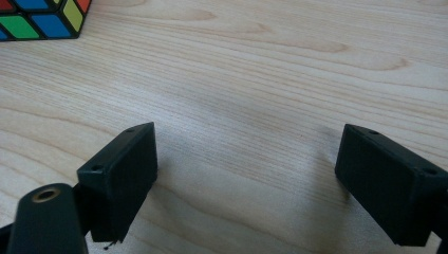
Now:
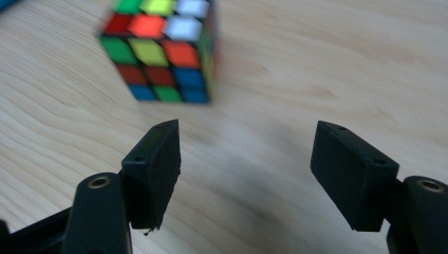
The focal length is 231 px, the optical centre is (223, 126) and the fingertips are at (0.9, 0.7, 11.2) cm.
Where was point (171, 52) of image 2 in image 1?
out of view
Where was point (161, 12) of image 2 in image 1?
out of view
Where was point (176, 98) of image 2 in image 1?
[34, 34]
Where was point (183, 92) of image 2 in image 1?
[34, 21]
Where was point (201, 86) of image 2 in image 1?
[49, 8]
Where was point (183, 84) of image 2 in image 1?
[24, 6]
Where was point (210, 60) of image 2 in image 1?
out of view
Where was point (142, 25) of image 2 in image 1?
out of view
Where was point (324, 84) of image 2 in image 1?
[207, 8]
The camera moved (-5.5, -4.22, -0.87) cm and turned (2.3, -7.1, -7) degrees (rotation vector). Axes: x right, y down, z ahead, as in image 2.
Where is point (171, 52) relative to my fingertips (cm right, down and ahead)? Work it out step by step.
Same point in image 1: out of view, so can't triangulate
Depth by eye ~ 12.3 cm
Right of the camera = (x - centre x) * depth / focal length = (171 - 223) * 12.3 / 231 = -2.8 cm
Down from the camera = (y - centre y) * depth / focal length = (52 - 126) * 12.3 / 231 = -3.9 cm
From the fingertips = (right, down, depth) - fingertips = (-2.8, -3.9, 12.3) - (0.9, 0.7, 11.2) = (-3.7, -4.6, 1.1) cm
If I closed now, would that point be between the fingertips? no
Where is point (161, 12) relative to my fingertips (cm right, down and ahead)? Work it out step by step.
Same point in image 1: out of view, so can't triangulate
Depth by eye ~ 12.6 cm
Right of the camera = (x - centre x) * depth / focal length = (161 - 223) * 12.6 / 231 = -3.4 cm
Down from the camera = (y - centre y) * depth / focal length = (12 - 126) * 12.6 / 231 = -6.2 cm
From the fingertips = (right, down, depth) - fingertips = (-3.4, -6.2, 12.6) - (0.9, 0.7, 11.2) = (-4.3, -6.9, 1.4) cm
If I closed now, would that point be between the fingertips? no
